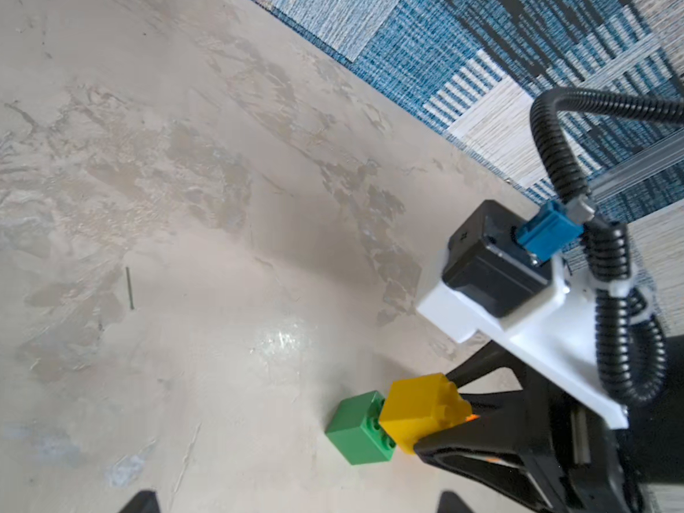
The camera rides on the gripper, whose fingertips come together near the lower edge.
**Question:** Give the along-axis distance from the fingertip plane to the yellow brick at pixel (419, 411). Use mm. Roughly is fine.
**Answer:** 112 mm.

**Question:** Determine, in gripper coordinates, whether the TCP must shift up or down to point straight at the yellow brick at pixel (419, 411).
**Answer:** Down.

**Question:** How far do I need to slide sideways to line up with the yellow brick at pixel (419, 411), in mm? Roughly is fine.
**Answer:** Right by 70 mm.

